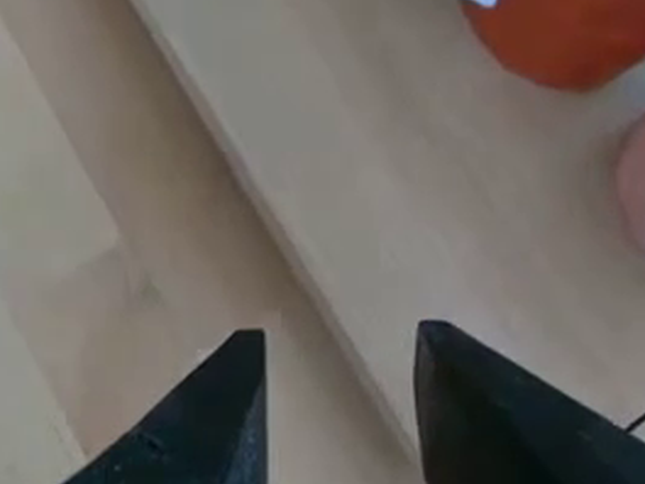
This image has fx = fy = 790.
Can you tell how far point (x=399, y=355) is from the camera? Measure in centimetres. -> 25.2 centimetres from the camera.
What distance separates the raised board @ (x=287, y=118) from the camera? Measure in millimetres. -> 268 millimetres.
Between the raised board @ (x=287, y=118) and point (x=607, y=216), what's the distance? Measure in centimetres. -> Approximately 11.8 centimetres.
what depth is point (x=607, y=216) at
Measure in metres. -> 0.286 metres.
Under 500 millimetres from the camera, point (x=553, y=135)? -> Yes
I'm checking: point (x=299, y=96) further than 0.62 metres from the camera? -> No
